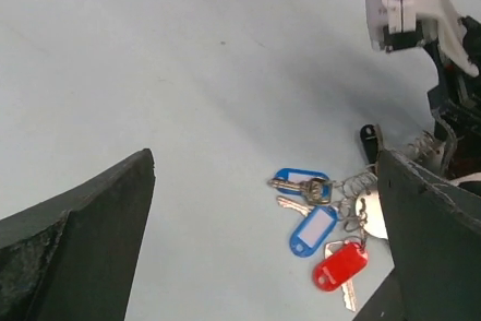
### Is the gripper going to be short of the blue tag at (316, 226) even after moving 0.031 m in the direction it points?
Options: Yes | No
Yes

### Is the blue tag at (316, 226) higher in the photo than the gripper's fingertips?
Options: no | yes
no

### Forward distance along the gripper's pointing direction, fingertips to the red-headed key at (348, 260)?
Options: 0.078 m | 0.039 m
0.039 m

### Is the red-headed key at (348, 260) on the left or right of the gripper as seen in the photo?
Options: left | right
right

